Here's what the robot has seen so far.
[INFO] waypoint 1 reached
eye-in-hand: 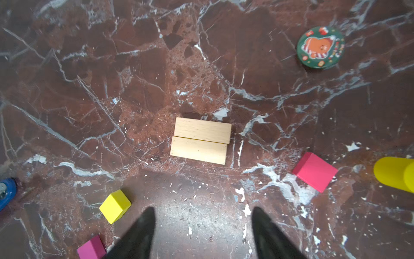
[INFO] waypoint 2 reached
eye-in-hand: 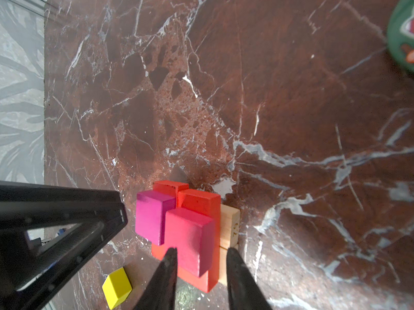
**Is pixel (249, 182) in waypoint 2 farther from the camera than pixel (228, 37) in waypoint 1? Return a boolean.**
false

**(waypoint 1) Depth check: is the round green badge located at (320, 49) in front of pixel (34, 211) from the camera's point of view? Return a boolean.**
true

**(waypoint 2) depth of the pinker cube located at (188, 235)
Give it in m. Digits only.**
0.105

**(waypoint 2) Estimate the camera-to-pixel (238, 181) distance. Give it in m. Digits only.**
0.135

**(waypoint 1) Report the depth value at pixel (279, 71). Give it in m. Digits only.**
0.190

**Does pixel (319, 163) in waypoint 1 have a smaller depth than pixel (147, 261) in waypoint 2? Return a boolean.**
true

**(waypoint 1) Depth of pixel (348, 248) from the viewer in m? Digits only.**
0.166

